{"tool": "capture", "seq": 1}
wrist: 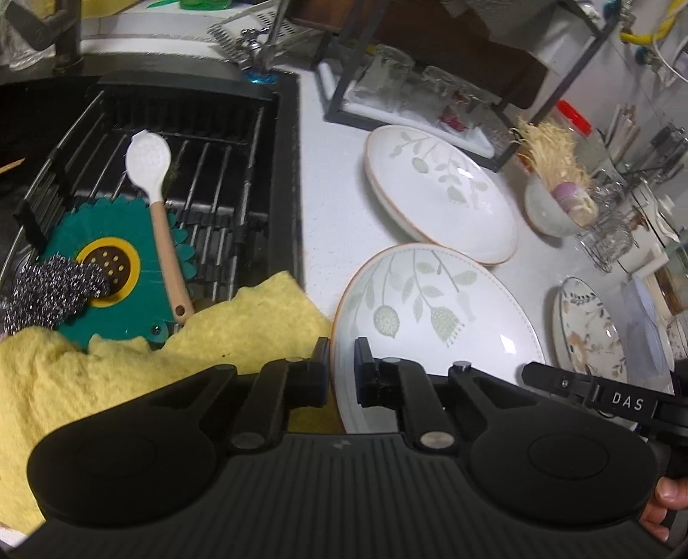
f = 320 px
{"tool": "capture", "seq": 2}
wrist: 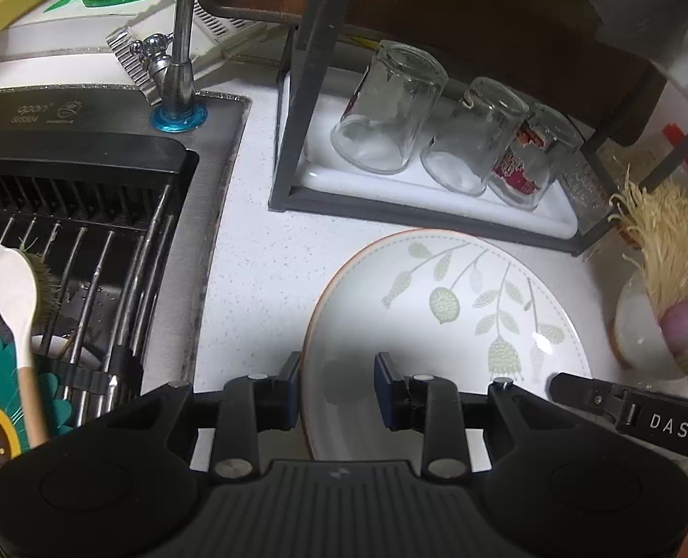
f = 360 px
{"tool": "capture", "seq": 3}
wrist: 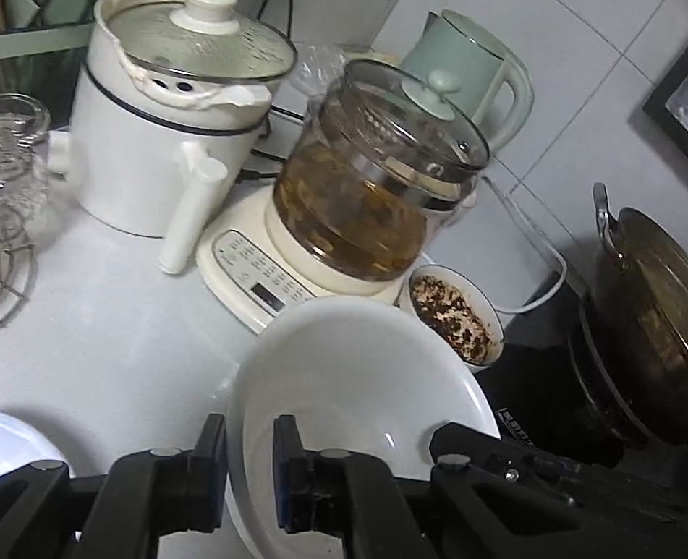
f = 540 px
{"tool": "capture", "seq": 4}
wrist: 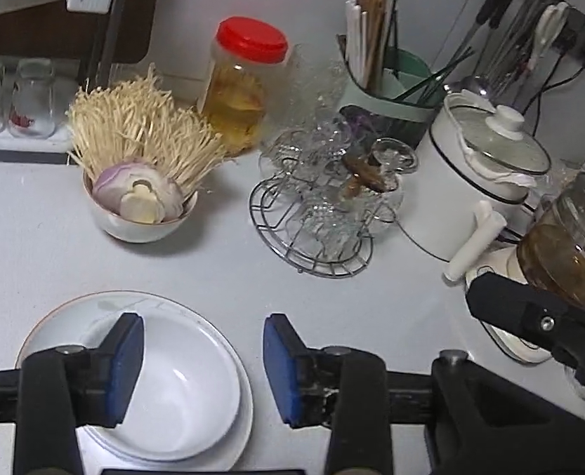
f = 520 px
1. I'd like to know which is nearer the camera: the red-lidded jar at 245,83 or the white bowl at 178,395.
The white bowl.
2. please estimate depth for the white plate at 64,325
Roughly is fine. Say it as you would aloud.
Forty centimetres.
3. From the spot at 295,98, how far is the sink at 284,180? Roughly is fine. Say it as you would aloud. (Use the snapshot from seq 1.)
Sixteen centimetres.
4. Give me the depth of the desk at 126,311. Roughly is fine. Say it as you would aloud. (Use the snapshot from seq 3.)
Forty-two centimetres.
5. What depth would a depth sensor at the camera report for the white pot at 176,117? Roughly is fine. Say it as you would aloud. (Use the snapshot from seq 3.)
Thirty-eight centimetres.
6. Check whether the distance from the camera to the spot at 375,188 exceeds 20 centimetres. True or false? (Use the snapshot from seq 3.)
True.
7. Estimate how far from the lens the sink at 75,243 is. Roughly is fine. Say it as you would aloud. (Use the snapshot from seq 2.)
Twenty-four centimetres.
